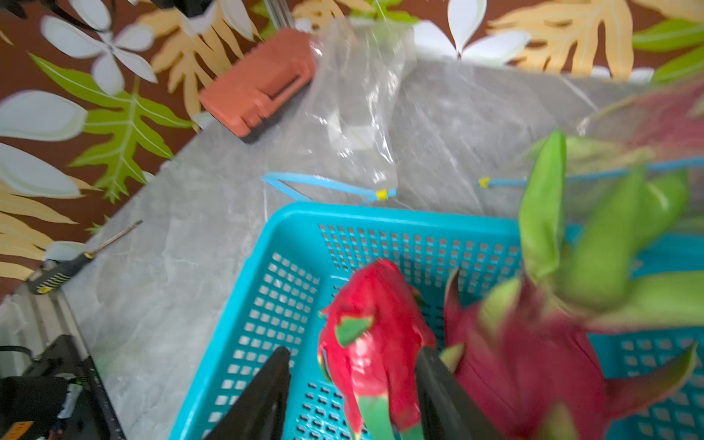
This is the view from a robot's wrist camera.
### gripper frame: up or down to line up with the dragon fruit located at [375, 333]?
down

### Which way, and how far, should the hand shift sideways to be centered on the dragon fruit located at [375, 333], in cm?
right 1.5 cm

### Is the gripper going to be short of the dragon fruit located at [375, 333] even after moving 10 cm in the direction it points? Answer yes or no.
no

